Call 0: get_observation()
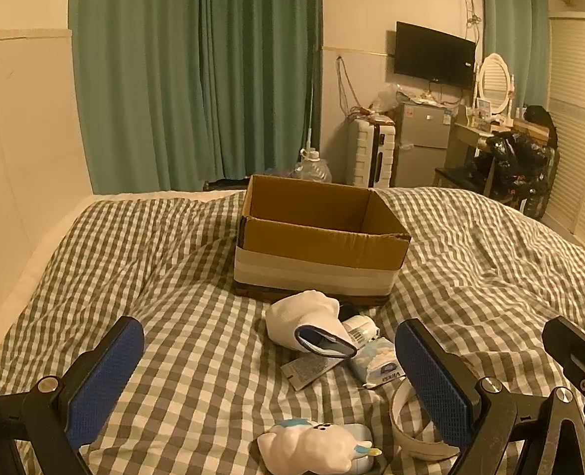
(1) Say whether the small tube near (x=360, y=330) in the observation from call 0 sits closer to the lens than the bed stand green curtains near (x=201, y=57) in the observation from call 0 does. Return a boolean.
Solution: true
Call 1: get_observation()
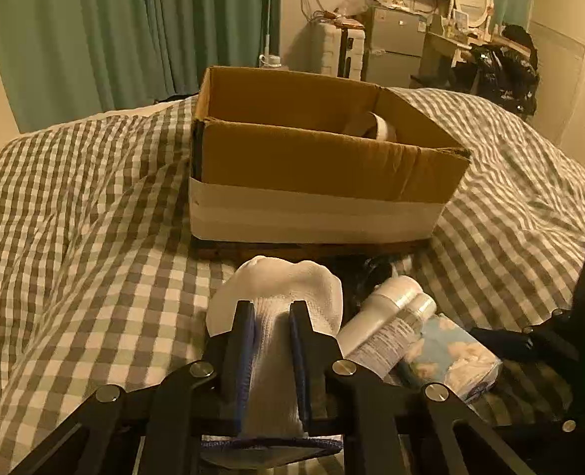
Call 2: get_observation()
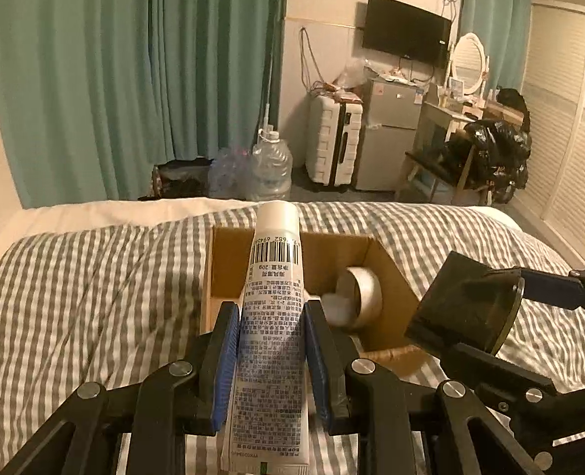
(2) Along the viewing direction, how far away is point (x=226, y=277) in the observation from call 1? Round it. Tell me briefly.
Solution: I'd estimate 8 in.
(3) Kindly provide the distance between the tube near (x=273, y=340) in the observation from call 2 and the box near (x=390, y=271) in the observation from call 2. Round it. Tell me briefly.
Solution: Around 11 in.
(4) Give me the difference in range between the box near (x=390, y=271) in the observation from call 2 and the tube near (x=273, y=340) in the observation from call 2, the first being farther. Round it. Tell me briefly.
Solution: That's about 10 in.
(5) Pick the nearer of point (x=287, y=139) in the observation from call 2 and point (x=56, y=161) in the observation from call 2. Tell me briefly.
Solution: It looks like point (x=56, y=161) in the observation from call 2 is nearer.
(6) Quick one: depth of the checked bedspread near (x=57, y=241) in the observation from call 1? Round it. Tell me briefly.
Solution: The checked bedspread near (x=57, y=241) in the observation from call 1 sits about 10 in away.
